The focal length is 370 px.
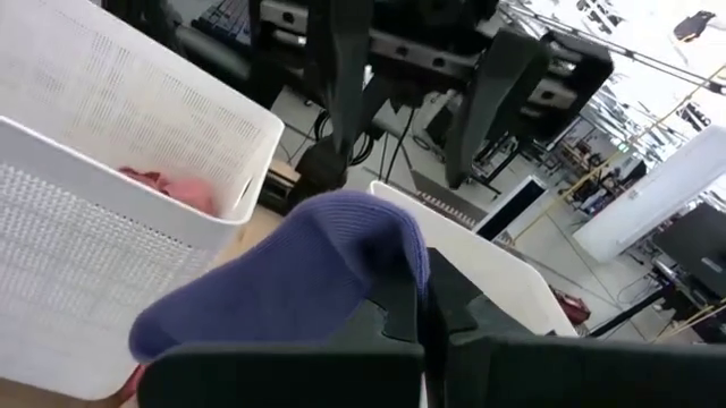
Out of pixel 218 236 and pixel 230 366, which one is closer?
pixel 230 366

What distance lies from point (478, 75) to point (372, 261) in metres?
0.116

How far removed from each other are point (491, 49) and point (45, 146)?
23.0 cm

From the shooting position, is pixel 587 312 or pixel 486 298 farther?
pixel 587 312

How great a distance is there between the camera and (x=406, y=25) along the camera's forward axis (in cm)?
19.1

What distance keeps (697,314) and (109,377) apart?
3297 millimetres

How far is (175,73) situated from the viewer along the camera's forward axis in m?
0.439

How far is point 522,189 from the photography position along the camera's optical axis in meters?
2.487

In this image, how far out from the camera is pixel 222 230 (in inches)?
8.78

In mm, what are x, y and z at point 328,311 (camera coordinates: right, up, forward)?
(-13, -34, 117)

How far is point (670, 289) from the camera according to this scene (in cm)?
263.0

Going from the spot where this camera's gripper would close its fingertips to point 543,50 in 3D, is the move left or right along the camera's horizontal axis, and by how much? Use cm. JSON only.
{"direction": "right", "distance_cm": 7.3}

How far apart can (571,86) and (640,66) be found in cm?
551.4

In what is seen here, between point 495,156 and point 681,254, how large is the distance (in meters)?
2.562

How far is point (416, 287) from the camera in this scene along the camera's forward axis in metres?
0.083

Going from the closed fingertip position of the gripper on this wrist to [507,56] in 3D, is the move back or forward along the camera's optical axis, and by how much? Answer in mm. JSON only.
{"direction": "forward", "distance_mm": 63}

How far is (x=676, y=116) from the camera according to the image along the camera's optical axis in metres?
4.290

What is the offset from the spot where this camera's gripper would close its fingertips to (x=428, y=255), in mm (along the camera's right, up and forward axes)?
(6, 5, -10)

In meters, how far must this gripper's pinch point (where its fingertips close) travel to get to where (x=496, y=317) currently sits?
0.045

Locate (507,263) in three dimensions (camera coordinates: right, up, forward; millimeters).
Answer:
(239, -99, 625)

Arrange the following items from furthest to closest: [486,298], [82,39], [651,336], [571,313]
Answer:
[651,336], [571,313], [82,39], [486,298]

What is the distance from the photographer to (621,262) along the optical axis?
4.843 metres

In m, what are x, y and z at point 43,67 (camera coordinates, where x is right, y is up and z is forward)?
(-0.376, 0.160, 0.421)

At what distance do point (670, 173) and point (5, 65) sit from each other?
5668 mm

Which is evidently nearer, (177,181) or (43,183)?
(43,183)

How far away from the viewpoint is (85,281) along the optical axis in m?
0.232

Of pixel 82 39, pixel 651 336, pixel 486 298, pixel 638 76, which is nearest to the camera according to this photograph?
pixel 486 298
